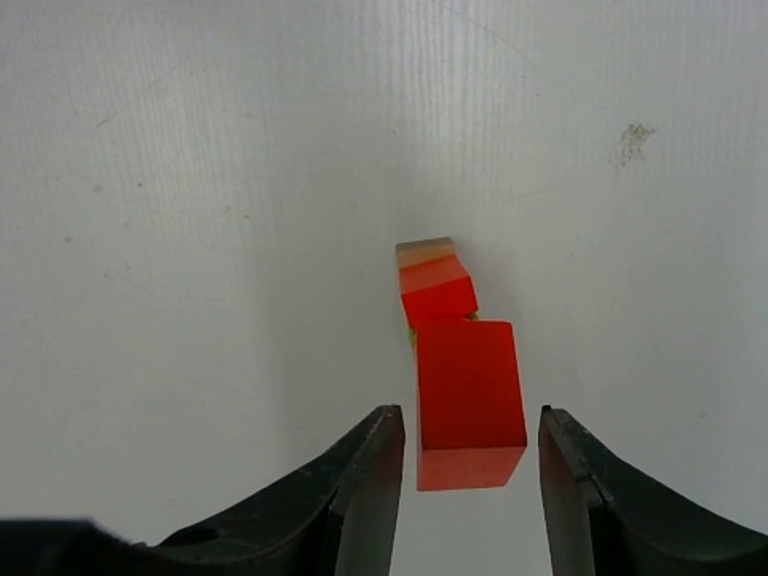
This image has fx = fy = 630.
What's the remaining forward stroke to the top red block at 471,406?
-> 0.010m
